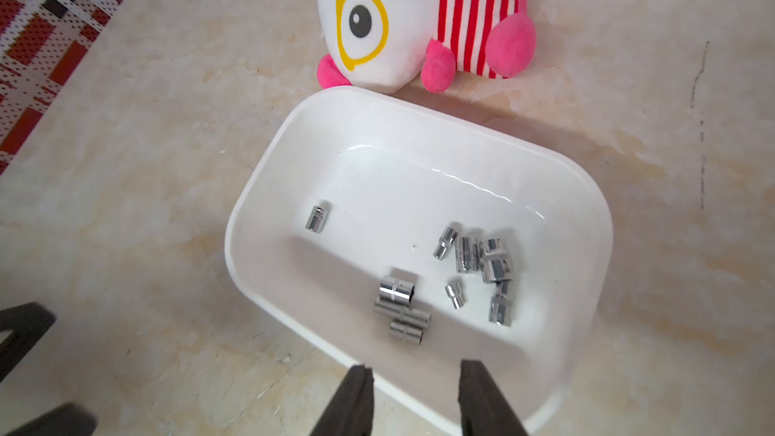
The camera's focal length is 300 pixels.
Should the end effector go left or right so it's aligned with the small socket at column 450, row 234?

right

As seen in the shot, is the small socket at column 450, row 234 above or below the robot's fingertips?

above

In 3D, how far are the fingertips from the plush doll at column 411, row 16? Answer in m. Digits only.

0.255

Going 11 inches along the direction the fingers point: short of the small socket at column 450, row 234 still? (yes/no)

no

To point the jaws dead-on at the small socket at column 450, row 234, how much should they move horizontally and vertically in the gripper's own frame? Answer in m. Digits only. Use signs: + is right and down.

0.031, 0.038

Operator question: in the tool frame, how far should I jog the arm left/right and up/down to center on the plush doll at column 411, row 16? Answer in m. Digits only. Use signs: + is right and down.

-0.003, -0.111

